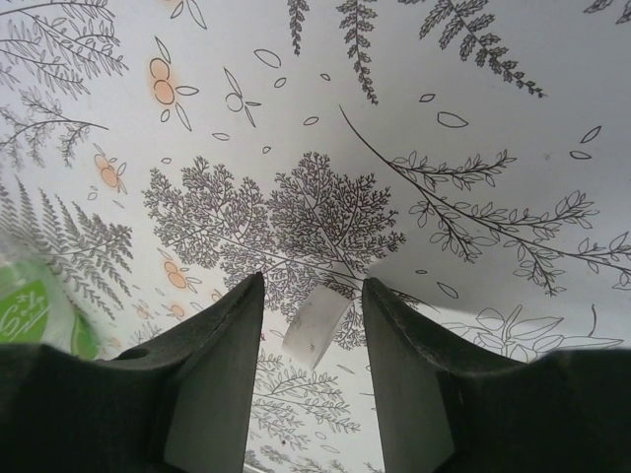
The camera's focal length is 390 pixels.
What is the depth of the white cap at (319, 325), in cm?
15.3
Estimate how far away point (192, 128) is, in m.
0.148
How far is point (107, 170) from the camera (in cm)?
18.1
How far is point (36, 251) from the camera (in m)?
0.251
